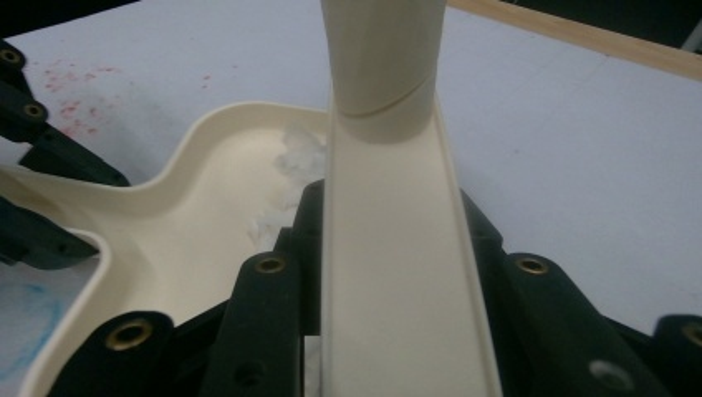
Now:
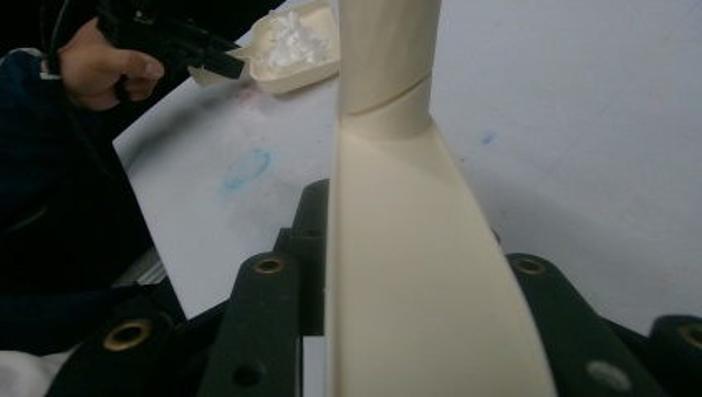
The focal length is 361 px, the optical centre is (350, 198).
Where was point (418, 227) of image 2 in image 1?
moved
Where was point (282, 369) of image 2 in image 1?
on the gripper
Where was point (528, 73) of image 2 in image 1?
[594, 275]
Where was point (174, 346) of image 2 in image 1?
on the gripper
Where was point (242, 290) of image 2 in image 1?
on the gripper
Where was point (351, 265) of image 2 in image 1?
moved
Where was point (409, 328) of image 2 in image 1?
moved
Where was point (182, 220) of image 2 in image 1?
out of view
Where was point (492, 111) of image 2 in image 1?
hidden
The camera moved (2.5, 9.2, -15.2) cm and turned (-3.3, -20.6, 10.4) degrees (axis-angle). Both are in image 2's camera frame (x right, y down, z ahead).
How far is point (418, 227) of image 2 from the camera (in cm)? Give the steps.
In image 1: it moved, so can't triangulate
Depth by eye ≈ 8.1 cm
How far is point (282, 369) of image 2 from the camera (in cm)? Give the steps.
In image 1: it moves with the camera, so can't triangulate
Depth by eye ≈ 4.9 cm
